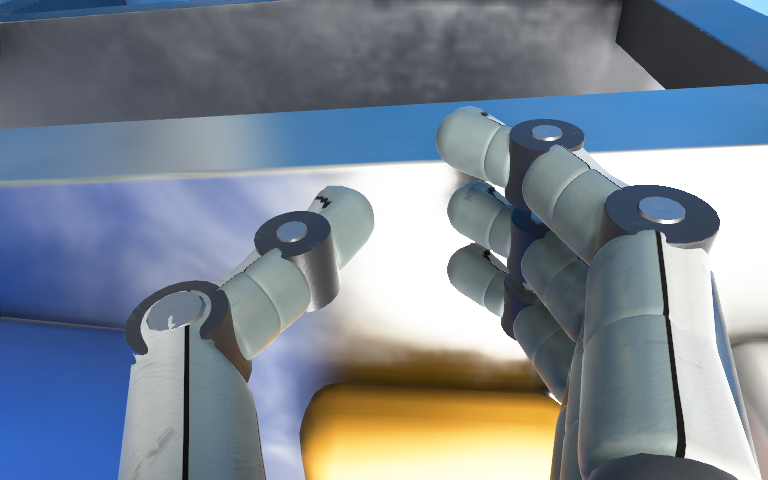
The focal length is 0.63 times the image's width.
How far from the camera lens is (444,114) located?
15.2cm

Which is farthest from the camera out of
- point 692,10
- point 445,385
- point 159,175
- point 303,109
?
point 303,109

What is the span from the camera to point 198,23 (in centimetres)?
55.4

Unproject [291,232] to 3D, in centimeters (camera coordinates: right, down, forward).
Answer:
(-2.0, -0.2, 10.4)

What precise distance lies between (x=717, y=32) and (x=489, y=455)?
0.373 metres

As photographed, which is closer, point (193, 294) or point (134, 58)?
point (193, 294)

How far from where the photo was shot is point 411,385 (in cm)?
18.5

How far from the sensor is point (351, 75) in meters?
0.582

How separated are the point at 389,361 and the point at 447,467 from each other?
41mm

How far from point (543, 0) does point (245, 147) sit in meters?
0.488

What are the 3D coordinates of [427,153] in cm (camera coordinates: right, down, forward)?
(1.2, -2.3, 13.3)

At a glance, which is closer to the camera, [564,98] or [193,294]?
[193,294]

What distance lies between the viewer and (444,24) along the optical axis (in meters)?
0.542

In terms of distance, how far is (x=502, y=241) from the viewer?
0.351 feet

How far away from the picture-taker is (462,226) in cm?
11.5

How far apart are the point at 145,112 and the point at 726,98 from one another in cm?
63.8

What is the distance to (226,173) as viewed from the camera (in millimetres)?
135

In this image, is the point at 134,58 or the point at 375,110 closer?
the point at 375,110

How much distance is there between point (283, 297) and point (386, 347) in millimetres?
89

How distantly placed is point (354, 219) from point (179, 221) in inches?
2.50

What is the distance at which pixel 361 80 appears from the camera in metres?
0.585

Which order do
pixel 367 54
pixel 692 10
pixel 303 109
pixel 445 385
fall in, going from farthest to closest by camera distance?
pixel 303 109
pixel 367 54
pixel 692 10
pixel 445 385

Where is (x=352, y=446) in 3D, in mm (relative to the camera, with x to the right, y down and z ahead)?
(-10, 69, 163)
